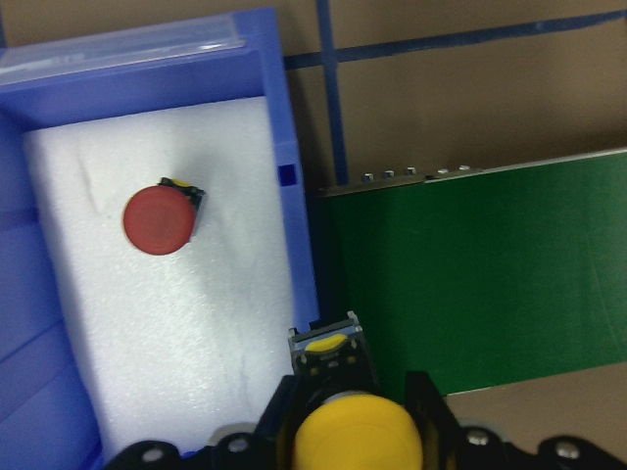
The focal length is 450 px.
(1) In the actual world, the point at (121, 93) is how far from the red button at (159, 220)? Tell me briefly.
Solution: ~10.6 centimetres
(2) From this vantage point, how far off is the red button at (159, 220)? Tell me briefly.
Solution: About 24.8 centimetres.
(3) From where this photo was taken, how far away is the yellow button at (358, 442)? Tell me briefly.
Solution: I'd estimate 12.9 centimetres.
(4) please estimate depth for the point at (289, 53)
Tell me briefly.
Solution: 34.4 centimetres.
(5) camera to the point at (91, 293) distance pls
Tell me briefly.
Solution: It's roughly 32.7 centimetres from the lens.
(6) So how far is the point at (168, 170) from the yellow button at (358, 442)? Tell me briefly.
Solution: approx 24.6 centimetres
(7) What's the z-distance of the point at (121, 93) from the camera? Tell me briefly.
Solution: The camera is 29.6 centimetres from the point at (121, 93).
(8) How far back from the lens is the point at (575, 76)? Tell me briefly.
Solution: It's roughly 36.0 centimetres from the lens.
